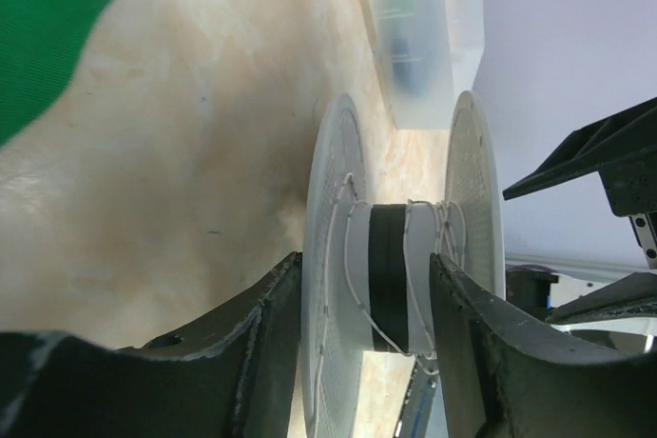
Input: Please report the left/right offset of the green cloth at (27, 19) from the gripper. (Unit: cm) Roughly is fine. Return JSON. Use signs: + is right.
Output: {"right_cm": -7}
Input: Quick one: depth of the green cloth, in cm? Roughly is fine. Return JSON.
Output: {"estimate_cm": 8}
